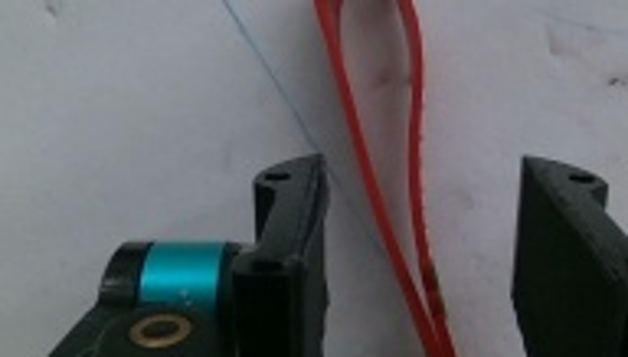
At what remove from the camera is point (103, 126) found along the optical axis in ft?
0.483

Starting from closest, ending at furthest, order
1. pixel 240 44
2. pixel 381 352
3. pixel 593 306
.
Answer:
pixel 593 306
pixel 381 352
pixel 240 44

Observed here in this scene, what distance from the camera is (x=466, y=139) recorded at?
0.139 meters

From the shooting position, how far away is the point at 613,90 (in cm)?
14.1

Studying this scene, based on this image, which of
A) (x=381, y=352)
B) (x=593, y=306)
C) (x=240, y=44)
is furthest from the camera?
(x=240, y=44)

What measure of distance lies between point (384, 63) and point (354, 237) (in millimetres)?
38

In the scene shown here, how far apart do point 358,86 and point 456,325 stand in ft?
0.170

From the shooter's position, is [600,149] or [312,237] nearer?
[312,237]

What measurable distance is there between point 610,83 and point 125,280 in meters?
0.105

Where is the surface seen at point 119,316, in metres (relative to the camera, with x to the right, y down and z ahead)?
(-0.020, 0.014, 0.074)

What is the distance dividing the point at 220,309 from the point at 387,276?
57 millimetres

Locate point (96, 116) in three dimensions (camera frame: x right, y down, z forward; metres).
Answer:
(-0.044, -0.013, 0.148)

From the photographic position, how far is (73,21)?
15.6 cm

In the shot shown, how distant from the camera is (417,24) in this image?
141 millimetres

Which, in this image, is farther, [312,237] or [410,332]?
[410,332]

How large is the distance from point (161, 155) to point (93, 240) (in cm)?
2.1

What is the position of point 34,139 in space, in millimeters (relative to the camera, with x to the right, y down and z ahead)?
(-57, -8, 147)

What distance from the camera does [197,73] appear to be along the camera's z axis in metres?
0.150

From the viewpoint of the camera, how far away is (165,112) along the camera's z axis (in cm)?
14.7

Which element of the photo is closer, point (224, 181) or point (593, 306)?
point (593, 306)

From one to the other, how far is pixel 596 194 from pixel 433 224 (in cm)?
4.6

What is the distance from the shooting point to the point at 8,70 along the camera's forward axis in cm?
15.3

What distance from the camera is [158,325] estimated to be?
7.2 cm
